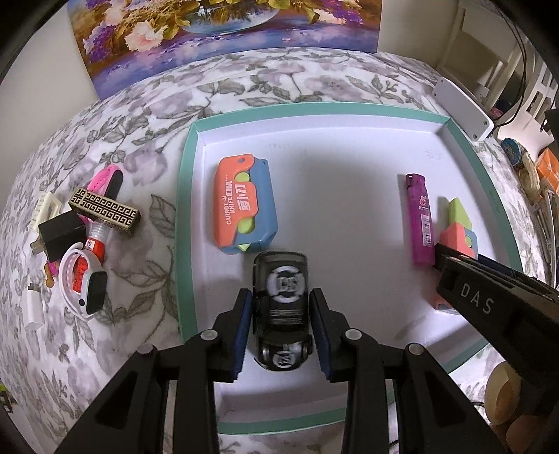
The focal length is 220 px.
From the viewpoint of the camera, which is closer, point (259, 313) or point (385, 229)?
point (259, 313)

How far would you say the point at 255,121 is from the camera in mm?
170

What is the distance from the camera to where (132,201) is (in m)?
0.168

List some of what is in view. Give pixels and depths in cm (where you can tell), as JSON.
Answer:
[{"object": "black plug adapter", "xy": [61, 233]}, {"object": "shallow teal-rimmed cardboard tray", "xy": [185, 209], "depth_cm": 13.7}, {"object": "white smartwatch", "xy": [86, 286]}, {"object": "gold-and-black patterned box", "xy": [105, 211], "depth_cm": 13.8}, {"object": "floral grey-and-white cloth", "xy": [140, 115], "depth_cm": 20.1}]

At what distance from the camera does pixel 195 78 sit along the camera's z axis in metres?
0.241

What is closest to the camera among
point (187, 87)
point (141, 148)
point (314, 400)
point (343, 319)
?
point (343, 319)

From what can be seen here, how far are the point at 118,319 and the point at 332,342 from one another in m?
0.165

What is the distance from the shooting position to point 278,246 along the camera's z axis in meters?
0.147

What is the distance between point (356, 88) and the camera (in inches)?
8.62

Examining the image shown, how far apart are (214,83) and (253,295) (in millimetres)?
267

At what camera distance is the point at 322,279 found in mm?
139

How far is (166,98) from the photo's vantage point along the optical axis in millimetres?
210

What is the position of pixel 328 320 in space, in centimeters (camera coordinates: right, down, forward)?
(2.2, 3.5, 8.7)

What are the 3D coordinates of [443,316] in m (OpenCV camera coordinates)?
(0.130, 0.060, 0.124)

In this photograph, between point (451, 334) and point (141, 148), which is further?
point (141, 148)

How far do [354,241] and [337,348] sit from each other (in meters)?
0.091

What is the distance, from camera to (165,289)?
0.461 ft

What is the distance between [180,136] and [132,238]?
0.385 ft
